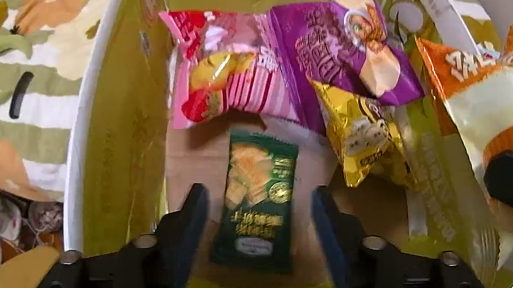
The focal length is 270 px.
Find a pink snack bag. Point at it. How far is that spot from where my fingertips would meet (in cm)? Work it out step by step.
Where the fingertips would meet: at (260, 193), depth ~ 13.1 cm
Pink snack bag: at (228, 68), depth ~ 18.7 cm
Forward = object depth - fingertip depth = 18.7 - 13.1 = 5.6 cm
Right of the fingertips ~ -2.2 cm
Down from the fingertips ~ -7.3 cm
Distance = sqrt(forward**2 + right**2 + down**2) = sqrt(5.6**2 + (-2.2)**2 + (-7.3)**2) = 9.5 cm
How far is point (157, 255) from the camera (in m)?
0.065
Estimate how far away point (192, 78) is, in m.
0.187
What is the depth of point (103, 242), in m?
0.111
